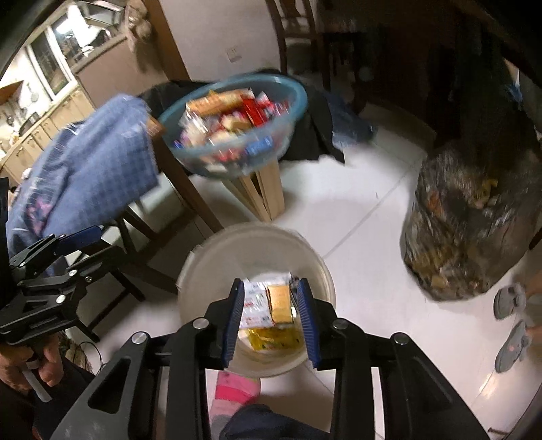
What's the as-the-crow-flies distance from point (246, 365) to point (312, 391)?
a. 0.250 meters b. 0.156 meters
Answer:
a
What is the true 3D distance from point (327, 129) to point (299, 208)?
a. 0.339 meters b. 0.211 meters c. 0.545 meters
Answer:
a
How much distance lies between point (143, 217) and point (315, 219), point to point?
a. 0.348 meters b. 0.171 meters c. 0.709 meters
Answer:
c
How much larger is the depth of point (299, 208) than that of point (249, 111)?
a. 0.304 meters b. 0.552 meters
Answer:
a
